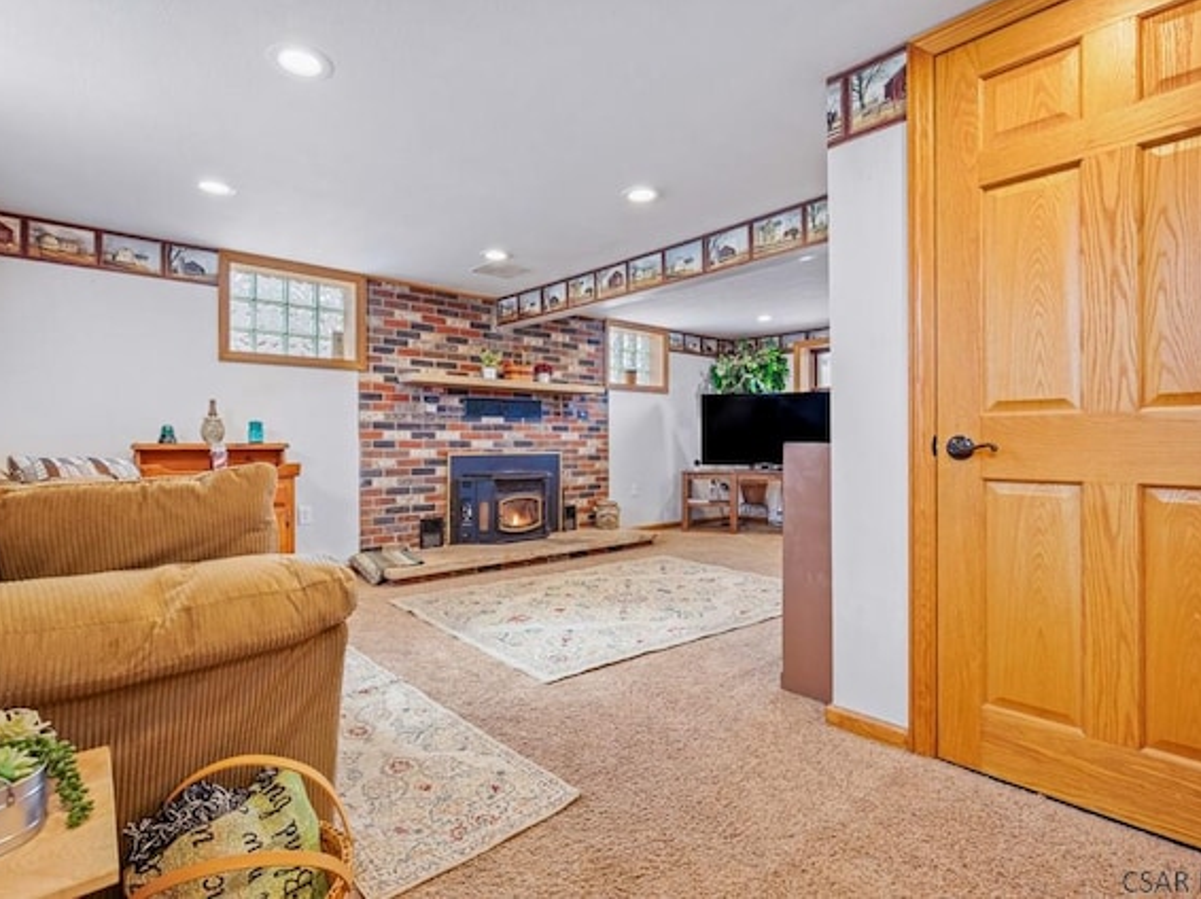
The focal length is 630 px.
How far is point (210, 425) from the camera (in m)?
4.008
